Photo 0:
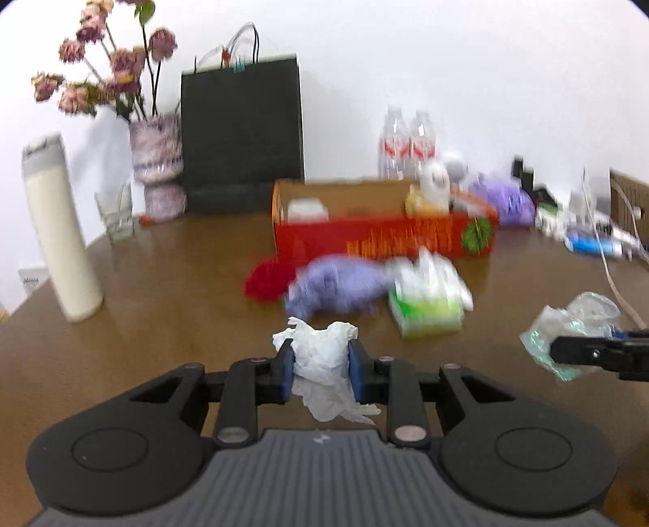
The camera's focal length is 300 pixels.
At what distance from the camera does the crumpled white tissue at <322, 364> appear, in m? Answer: 0.131
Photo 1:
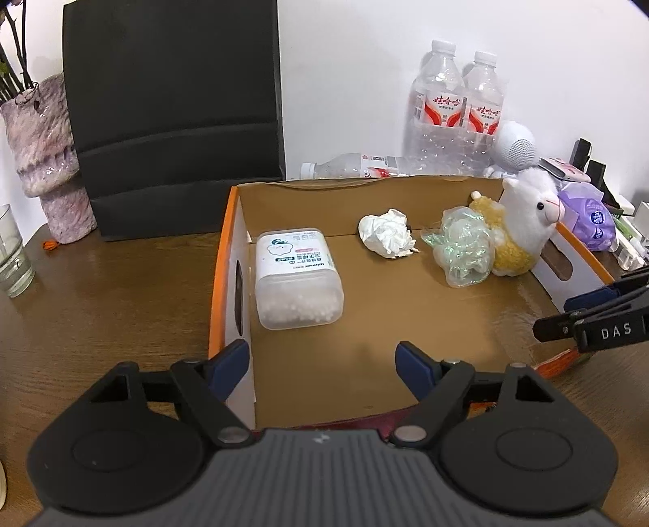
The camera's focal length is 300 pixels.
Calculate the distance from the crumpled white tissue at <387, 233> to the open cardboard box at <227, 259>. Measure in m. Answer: 0.159
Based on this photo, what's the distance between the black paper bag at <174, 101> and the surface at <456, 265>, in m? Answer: 0.306
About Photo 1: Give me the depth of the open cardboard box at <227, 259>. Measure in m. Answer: 0.195
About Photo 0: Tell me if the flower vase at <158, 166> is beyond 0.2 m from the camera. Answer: yes
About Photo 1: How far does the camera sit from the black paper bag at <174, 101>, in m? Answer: 0.235
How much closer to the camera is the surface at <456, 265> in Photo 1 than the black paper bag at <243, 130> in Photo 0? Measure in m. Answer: 0.285
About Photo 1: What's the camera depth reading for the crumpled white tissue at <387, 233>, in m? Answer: 0.287
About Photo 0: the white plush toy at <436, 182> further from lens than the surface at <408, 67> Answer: no
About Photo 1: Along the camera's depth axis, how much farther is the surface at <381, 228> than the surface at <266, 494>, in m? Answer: 0.248
